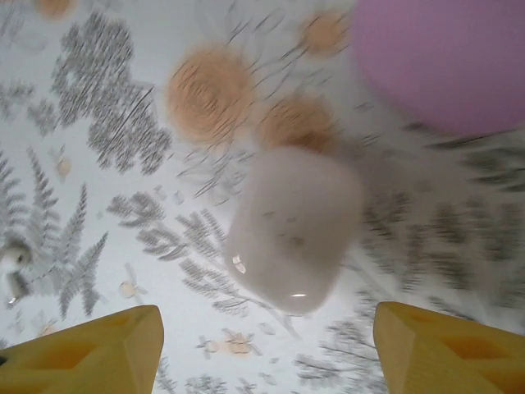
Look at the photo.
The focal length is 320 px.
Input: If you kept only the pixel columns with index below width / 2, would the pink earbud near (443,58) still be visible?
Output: No
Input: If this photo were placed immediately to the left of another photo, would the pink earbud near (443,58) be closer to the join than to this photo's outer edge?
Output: Yes
